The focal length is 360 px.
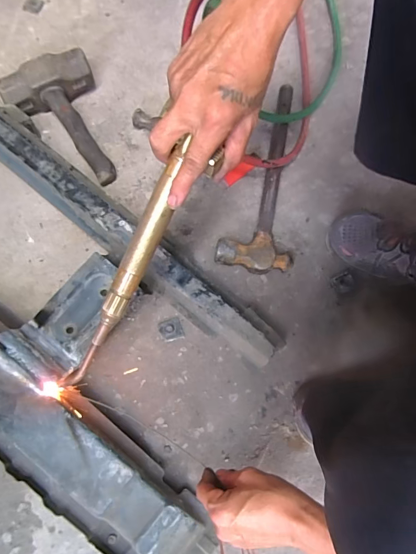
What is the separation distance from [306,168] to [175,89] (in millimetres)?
406

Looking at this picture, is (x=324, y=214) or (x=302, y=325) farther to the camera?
(x=324, y=214)

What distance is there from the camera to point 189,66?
33.3cm

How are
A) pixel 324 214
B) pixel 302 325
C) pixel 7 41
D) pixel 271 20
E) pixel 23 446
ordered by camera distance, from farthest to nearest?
pixel 7 41, pixel 324 214, pixel 302 325, pixel 23 446, pixel 271 20

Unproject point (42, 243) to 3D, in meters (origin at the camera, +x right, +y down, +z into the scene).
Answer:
(-0.276, -0.046, 0.619)

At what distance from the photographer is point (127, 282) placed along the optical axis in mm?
389

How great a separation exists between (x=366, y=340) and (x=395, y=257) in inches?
4.96

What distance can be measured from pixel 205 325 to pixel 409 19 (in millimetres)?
367

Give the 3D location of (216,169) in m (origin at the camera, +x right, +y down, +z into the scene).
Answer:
(0.008, -0.096, 0.375)

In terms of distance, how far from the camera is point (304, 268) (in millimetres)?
609

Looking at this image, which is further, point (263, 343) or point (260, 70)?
point (263, 343)

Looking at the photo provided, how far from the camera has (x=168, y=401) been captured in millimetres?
520

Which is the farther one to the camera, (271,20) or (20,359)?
(20,359)

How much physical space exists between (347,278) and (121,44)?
2.026 ft

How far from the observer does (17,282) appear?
0.592m

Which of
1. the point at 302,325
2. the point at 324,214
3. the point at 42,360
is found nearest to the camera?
the point at 42,360

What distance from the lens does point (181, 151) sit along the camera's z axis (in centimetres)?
37.3

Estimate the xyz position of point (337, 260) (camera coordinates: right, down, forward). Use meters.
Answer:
(0.210, -0.017, 0.612)

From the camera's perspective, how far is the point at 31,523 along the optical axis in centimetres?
45.2

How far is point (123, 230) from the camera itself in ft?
1.781

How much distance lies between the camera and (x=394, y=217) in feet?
2.049

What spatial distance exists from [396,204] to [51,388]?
615 millimetres

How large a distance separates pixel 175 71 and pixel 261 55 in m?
0.071
